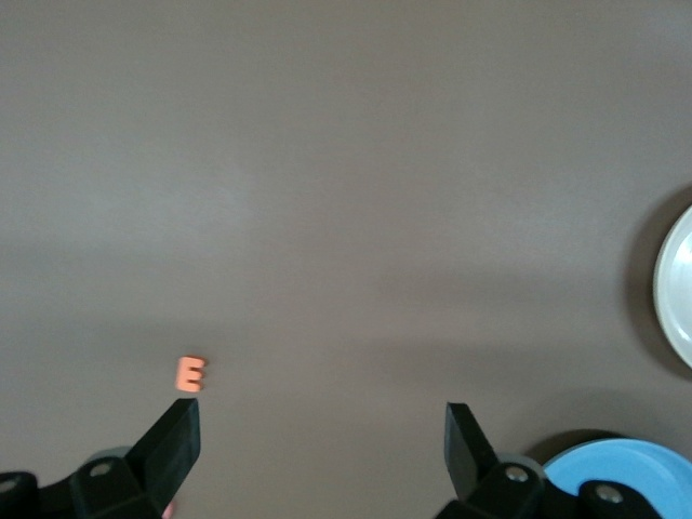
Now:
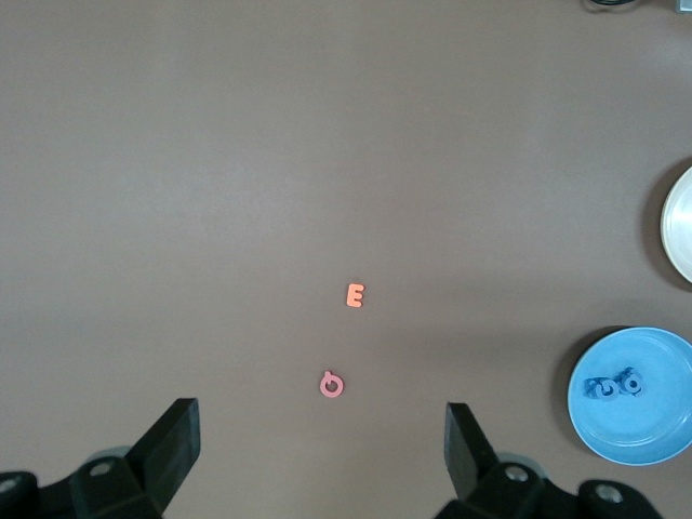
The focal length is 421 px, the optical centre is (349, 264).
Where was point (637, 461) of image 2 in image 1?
out of view
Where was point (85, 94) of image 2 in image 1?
out of view
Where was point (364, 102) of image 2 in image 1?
[212, 85]
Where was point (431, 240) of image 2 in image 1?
[311, 296]
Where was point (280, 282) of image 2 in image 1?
[81, 354]
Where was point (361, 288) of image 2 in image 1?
[201, 366]
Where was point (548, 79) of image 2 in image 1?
[490, 60]
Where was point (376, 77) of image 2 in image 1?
[231, 48]
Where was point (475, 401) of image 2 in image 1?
out of view
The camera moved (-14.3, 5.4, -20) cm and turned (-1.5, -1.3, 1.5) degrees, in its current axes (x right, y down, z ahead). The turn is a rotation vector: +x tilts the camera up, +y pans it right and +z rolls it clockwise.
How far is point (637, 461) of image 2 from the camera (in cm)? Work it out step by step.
Match in image 1: out of view, so can't triangulate
Estimated depth ≈ 59.0 cm
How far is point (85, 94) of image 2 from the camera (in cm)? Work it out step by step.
Match in image 1: out of view, so can't triangulate
Estimated depth ≈ 58.3 cm
